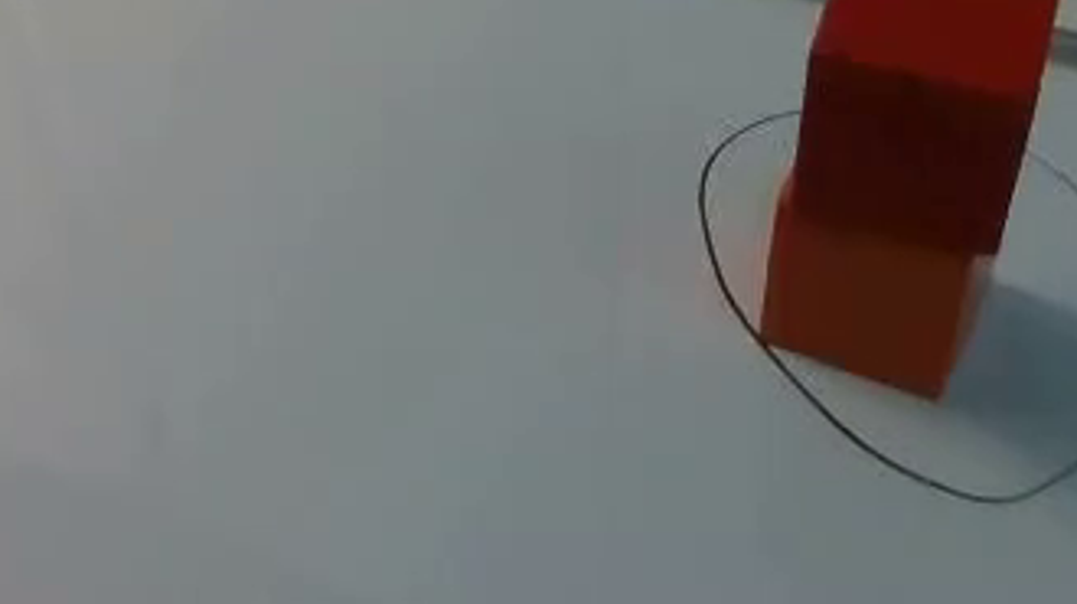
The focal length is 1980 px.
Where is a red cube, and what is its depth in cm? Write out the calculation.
Position in the image: (931, 47)
Opposite edges: (811, 64), (1031, 114)
Apparent span = √((1031 − 811)² + (114 − 64)²) = 226 px
True span ≈ 4.8 cm
Distance = focal length × true span ÷ apparent span = 1980 × 4.8 ÷ 226 = 42.1 cm
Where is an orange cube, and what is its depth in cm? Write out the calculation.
Position in the image: (879, 308)
Opposite edges: (771, 255), (966, 328)
Apparent span = √((966 − 771)² + (328 − 255)²) = 208 px
True span ≈ 5.0 cm
Distance = focal length × true span ÷ apparent span = 1980 × 5.0 ÷ 208 = 47.6 cm
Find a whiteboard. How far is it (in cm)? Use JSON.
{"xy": [249, 475], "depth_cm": 47.7}
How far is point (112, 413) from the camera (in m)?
0.488
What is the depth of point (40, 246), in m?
0.524
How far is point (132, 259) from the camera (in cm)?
52.2
